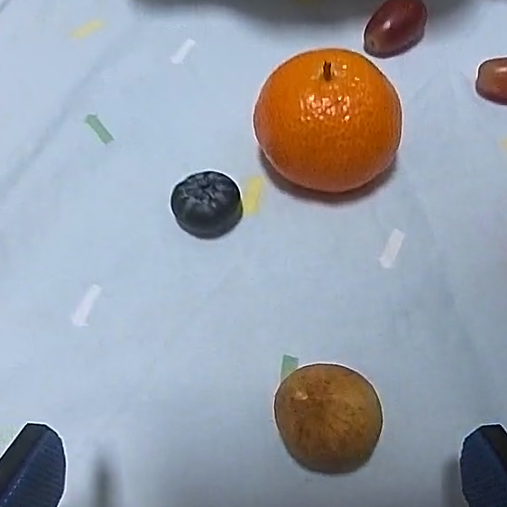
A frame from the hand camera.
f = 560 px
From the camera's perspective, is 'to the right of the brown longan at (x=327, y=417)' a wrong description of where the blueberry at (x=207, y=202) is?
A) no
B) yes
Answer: B
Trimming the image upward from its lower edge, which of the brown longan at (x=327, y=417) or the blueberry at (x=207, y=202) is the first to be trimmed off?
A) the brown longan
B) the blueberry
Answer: A
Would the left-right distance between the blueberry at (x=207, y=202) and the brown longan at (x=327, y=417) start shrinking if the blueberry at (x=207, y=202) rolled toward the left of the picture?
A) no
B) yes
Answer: A
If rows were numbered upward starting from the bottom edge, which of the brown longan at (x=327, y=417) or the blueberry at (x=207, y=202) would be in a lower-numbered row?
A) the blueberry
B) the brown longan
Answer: B
